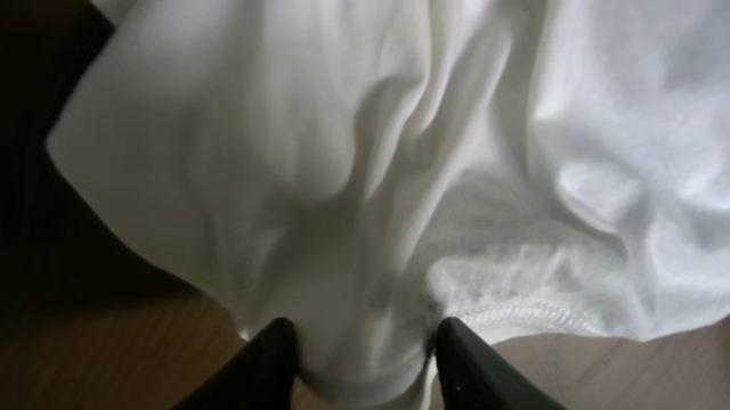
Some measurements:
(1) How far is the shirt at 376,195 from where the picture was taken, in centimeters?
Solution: Roughly 11.3 centimeters
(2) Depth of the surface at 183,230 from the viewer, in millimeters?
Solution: Roughly 106 millimeters
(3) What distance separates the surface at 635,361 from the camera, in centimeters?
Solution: Roughly 16.7 centimeters
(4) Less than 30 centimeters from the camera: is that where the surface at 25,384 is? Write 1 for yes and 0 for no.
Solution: 1
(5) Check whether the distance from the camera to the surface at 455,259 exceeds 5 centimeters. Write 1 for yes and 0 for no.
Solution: 1
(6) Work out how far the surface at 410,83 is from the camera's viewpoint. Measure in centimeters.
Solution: Roughly 11.0 centimeters
